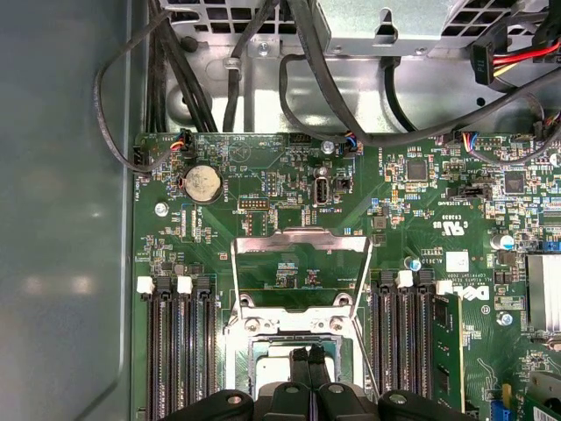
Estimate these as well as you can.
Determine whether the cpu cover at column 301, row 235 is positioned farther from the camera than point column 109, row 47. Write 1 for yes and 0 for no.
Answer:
0
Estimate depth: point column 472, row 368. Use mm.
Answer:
196 millimeters.
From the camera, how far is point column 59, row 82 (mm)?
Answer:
135 millimeters.
